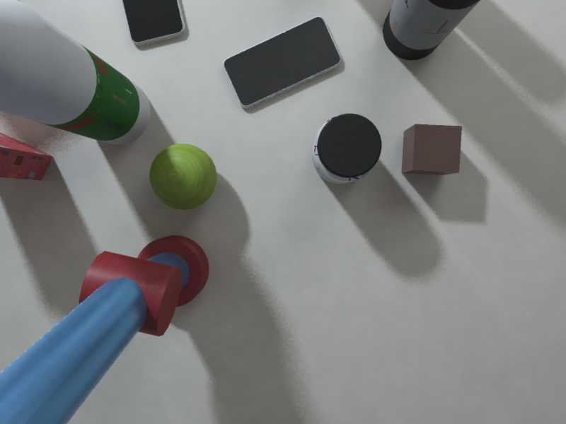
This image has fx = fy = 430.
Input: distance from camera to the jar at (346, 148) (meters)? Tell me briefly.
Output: It's about 0.461 m away.
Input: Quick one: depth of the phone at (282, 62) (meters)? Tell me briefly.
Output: The phone at (282, 62) sits about 0.559 m away.
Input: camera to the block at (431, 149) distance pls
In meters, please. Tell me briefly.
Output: 0.511 m, roughly.
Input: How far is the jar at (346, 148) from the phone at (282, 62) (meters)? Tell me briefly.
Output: About 0.173 m.
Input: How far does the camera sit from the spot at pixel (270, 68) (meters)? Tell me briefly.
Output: Somewhere near 0.560 m.
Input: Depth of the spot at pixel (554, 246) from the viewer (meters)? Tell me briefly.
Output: The spot at pixel (554, 246) sits about 0.563 m away.
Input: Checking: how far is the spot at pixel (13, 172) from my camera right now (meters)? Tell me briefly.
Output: 0.517 m from the camera.
